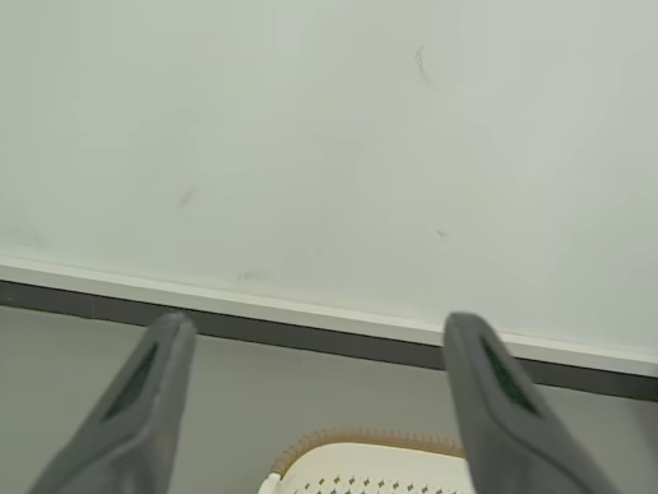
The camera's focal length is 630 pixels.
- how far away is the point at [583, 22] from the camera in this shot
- 570 millimetres
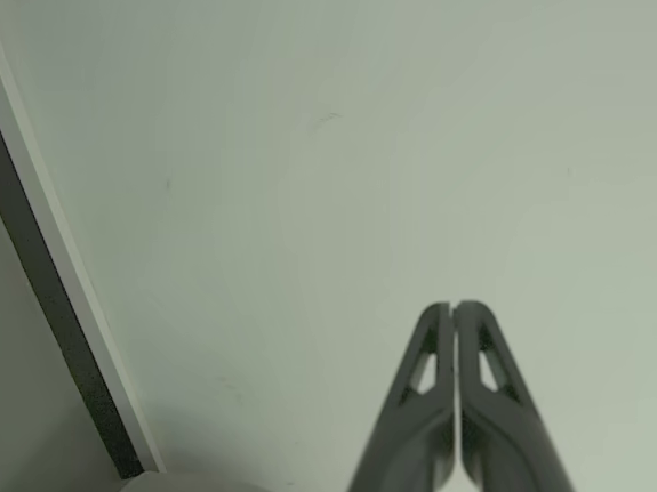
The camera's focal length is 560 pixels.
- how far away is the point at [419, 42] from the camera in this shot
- 512 millimetres
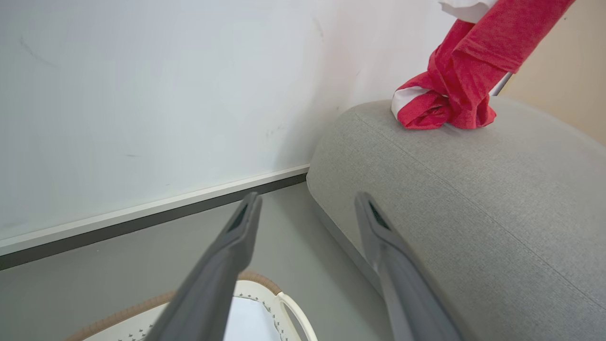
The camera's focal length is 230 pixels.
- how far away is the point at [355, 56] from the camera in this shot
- 570 millimetres
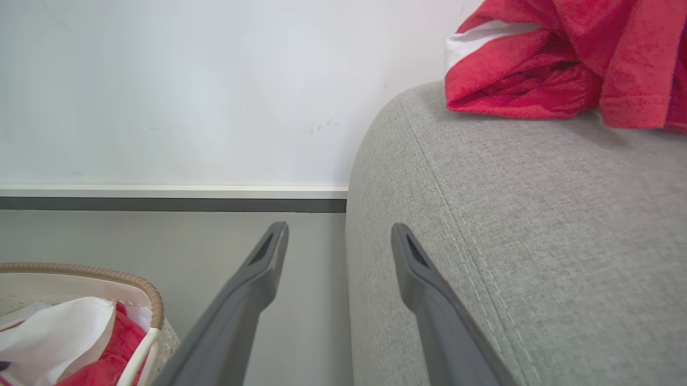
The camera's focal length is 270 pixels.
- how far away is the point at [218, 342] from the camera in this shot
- 61 millimetres
